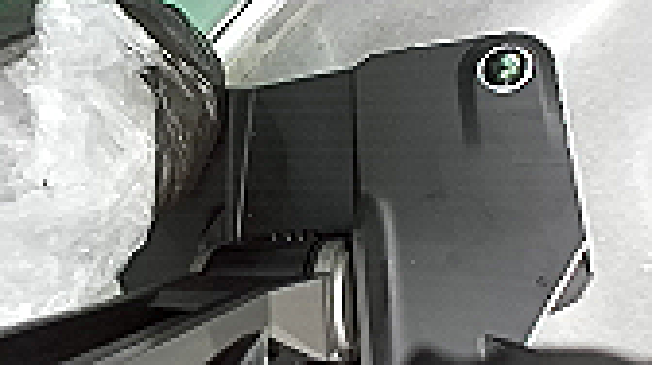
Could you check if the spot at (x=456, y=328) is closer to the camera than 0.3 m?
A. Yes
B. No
B.
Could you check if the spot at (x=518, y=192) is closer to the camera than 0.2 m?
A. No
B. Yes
A.
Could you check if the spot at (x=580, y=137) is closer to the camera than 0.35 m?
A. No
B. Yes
A.
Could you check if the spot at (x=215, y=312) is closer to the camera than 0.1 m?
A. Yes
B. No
B.
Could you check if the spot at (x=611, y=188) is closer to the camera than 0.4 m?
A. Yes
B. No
B.
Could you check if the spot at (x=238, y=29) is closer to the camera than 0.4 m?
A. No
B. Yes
A.
